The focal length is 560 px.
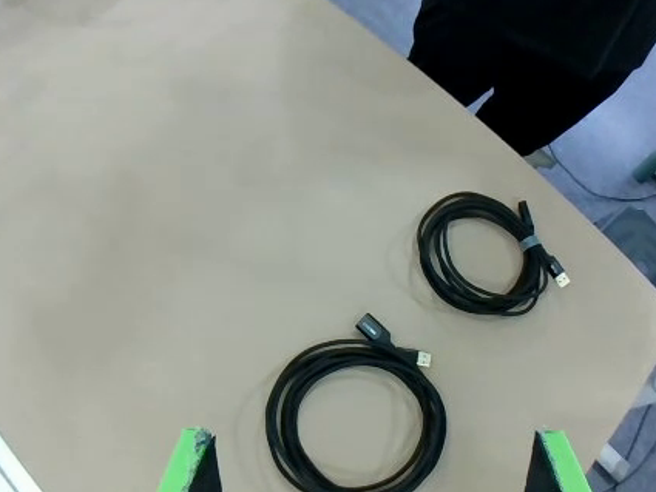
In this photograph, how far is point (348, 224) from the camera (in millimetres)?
550

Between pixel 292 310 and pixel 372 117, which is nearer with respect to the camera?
pixel 292 310

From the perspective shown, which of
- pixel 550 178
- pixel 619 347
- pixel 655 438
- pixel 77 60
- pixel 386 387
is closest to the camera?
pixel 386 387

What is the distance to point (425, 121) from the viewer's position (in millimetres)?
613

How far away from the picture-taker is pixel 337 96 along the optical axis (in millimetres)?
613

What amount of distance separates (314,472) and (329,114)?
371 millimetres

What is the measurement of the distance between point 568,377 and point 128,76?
1.908 ft

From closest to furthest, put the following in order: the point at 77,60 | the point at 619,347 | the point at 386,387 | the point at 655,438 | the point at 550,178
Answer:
the point at 386,387 → the point at 619,347 → the point at 77,60 → the point at 655,438 → the point at 550,178

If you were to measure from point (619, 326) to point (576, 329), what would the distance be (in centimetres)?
5.8

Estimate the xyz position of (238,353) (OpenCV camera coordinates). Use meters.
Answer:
(-0.081, 0.096, 0.487)

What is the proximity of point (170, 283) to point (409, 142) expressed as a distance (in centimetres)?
29.3

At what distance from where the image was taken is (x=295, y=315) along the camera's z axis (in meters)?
0.51

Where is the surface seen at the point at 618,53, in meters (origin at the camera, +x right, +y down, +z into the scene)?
(0.396, -0.278, 0.669)

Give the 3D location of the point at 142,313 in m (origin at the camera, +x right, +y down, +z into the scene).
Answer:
(-0.172, 0.060, 0.492)

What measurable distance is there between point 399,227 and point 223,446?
0.27 meters

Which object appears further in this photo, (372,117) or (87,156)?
(372,117)

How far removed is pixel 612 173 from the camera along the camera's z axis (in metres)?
1.75

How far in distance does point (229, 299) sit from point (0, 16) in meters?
0.53

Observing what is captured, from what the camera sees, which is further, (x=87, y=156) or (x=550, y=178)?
(x=550, y=178)

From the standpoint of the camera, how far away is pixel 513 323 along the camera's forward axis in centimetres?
52.7

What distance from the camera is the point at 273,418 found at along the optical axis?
458 mm

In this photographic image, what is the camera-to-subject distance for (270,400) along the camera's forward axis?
46.4 centimetres

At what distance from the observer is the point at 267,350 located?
491 millimetres
